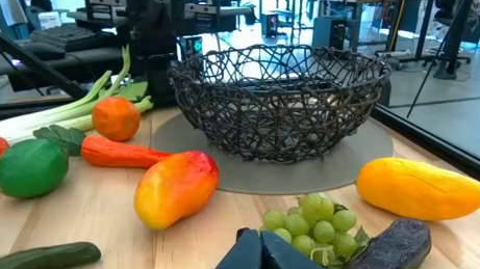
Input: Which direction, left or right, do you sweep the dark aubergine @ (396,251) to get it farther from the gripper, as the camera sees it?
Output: right
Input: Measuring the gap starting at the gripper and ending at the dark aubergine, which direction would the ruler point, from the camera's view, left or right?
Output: right
